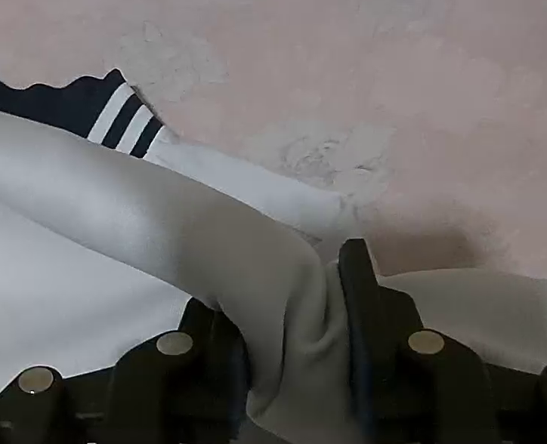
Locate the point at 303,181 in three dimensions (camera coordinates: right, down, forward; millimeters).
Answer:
(13, -18, 202)

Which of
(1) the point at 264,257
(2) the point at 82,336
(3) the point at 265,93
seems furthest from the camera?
(3) the point at 265,93

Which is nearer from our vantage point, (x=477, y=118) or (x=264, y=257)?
(x=264, y=257)

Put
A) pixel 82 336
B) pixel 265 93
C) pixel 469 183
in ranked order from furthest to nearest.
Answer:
pixel 265 93 → pixel 469 183 → pixel 82 336

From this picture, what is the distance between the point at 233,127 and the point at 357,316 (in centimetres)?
15.1

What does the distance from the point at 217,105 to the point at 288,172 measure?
56mm

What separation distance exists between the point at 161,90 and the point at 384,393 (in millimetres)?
206

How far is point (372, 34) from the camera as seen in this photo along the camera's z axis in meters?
0.267

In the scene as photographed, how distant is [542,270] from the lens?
17.5cm

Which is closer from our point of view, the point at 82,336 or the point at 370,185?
the point at 82,336

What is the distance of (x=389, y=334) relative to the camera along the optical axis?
8.4cm

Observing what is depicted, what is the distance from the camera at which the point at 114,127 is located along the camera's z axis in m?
0.208

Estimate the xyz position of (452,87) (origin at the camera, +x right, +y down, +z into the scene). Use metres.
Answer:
(0.101, -0.074, 0.240)

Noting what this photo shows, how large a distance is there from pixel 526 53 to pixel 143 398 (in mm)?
301

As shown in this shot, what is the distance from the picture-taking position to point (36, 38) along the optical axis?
0.268m

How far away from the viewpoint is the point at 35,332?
14.9cm

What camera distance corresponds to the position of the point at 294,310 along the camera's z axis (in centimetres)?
10.0

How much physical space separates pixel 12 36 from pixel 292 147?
0.725 feet

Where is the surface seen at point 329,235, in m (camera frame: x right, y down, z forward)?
(0.022, 0.006, 0.184)

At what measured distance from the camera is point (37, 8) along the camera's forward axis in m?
0.291

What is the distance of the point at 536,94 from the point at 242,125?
17.4 centimetres

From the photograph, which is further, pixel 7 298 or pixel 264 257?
pixel 7 298

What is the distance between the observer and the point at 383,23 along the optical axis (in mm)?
273
